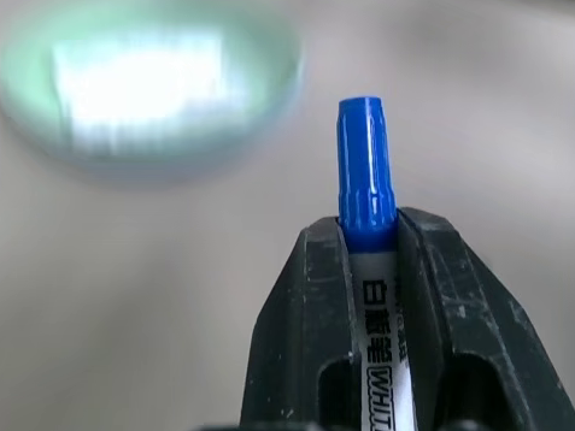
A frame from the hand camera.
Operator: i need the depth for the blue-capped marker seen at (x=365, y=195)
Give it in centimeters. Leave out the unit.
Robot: 9.6
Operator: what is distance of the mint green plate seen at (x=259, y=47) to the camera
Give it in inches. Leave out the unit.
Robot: 12.7
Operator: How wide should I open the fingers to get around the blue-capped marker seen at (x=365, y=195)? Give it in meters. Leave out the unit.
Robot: 0.010
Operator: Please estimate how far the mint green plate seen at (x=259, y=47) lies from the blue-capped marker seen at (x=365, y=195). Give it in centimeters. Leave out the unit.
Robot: 24.9
